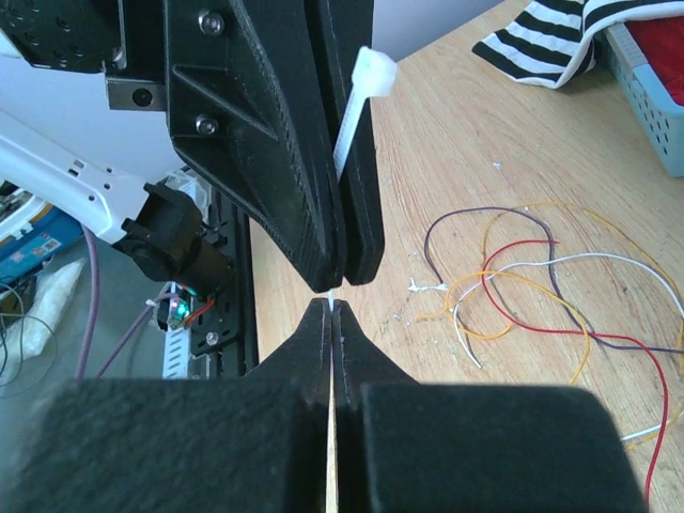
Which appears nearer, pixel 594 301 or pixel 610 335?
pixel 610 335

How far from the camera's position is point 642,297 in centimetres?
31.5

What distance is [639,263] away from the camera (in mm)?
323

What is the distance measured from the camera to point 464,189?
449 mm

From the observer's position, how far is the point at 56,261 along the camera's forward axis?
78.2 cm

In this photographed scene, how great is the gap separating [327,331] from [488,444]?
0.080 m

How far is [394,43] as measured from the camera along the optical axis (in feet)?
2.193

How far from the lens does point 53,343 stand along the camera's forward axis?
2.105 ft

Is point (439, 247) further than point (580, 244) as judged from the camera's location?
Yes

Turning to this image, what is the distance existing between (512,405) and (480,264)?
37.7 centimetres

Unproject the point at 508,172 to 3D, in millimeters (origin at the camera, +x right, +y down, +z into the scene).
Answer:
(170, -90, 435)

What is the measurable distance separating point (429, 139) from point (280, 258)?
0.235m

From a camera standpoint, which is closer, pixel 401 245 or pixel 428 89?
pixel 401 245

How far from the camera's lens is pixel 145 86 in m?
0.131

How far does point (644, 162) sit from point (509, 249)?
0.462ft

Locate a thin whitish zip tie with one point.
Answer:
[358, 102]

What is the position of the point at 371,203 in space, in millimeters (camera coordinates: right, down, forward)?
(6, -12, 94)

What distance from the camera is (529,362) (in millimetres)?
328
